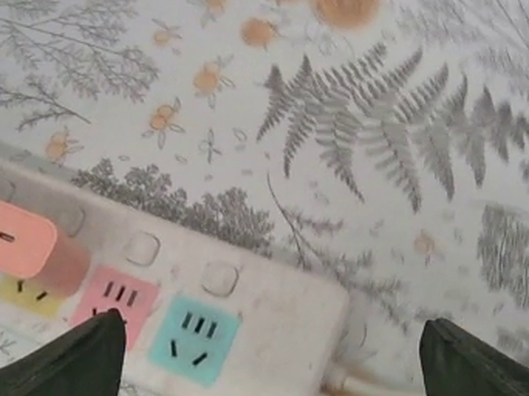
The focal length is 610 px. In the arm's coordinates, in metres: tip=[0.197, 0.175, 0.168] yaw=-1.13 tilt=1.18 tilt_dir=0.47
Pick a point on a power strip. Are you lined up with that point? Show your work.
Power strip: pixel (255, 324)
Spot straight below the gripper: (298, 383)
Error right in the image: about -0.019 m
Error up in the image: about 0.027 m
Image right, in the arm's axes = (cos(yaw), sin(yaw)) = (cos(-1.13), sin(-1.13)) = (0.427, -0.904)
Image up, in the arm's axes = (-sin(yaw), cos(yaw)) = (0.904, 0.427)
Move = error right * image right + error up * image up = -0.019 * (0.427, -0.904) + 0.027 * (0.904, 0.427) = (0.016, 0.029) m
Goal = tip + move = (0.197, 0.175) + (0.016, 0.029) = (0.213, 0.204) m
Length of the move = sqrt(0.016^2 + 0.029^2) = 0.033 m
Lined up (within 0.02 m)? 0.033 >= 0.02, so no
